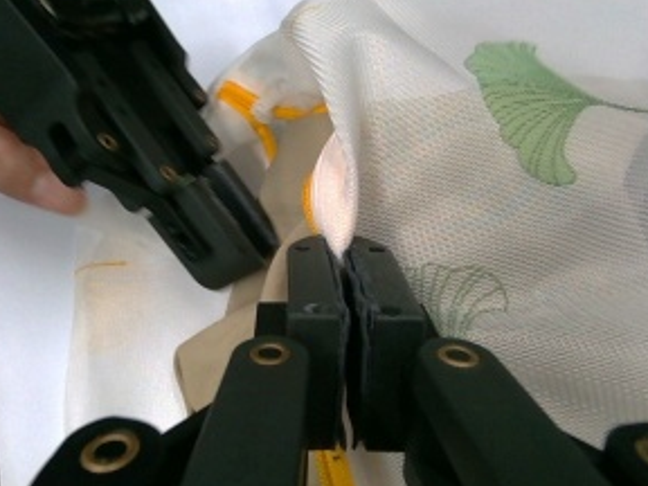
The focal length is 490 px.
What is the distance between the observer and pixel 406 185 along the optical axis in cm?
15.2

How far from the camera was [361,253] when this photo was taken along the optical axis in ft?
0.342

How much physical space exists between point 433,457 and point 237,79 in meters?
0.183

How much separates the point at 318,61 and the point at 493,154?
63mm

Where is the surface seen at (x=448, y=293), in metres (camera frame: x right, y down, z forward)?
(0.037, 0.015, 0.152)

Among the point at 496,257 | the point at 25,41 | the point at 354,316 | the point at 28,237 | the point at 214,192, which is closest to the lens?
the point at 354,316

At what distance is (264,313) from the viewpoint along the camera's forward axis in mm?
86

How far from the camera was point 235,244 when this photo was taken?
0.168 metres

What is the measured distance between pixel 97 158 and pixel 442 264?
110 millimetres

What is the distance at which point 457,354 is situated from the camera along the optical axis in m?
0.073

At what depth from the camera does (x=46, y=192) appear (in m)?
0.162

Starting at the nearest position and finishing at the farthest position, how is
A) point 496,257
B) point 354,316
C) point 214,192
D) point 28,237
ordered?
point 354,316, point 496,257, point 214,192, point 28,237

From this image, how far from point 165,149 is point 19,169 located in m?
0.049

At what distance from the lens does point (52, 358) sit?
0.200 meters

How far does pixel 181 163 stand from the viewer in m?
0.167

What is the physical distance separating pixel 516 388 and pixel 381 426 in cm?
2.3

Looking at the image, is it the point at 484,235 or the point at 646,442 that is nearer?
the point at 646,442

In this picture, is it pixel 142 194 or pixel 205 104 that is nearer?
pixel 142 194

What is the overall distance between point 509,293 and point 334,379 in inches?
3.71

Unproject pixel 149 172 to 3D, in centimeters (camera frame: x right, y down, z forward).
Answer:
(-5.6, -2.3, 15.4)

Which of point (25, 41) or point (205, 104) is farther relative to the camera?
point (205, 104)

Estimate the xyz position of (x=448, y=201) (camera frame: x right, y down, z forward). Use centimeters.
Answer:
(3.8, -1.3, 15.3)

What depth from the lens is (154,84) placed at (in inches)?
6.68
